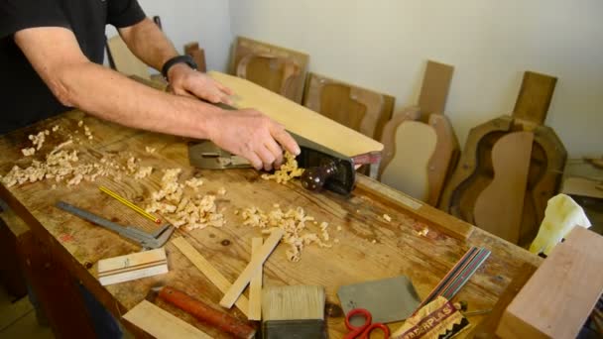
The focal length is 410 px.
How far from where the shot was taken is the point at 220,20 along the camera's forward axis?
117 inches

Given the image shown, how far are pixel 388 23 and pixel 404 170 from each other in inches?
31.8

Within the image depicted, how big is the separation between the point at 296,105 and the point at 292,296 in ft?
2.57

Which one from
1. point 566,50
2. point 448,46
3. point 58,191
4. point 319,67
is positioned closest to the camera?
point 58,191

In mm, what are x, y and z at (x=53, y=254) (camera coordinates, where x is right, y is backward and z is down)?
(-686, -1118, 234)

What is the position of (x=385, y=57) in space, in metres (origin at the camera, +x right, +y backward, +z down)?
(0.47, -2.27, -0.63)

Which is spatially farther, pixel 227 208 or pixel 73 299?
pixel 73 299

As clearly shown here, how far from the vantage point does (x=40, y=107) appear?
1.42 metres

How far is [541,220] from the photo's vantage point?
189 centimetres

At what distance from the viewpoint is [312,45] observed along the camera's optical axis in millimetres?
2596

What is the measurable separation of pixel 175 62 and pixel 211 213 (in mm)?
713

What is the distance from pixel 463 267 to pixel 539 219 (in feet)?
4.15

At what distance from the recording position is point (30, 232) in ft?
3.60

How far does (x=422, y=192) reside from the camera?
2.24m

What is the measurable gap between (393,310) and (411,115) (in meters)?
1.56

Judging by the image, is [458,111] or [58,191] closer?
[58,191]

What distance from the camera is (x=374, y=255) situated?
0.94m

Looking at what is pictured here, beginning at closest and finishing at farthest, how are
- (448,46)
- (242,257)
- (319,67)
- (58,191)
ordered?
(242,257), (58,191), (448,46), (319,67)

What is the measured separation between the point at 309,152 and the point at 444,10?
50.2 inches

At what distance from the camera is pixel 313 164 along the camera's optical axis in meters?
1.16

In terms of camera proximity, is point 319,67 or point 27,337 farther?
point 319,67

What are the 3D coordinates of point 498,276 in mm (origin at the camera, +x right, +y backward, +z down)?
(430, -885, 233)

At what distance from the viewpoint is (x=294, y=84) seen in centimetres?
268
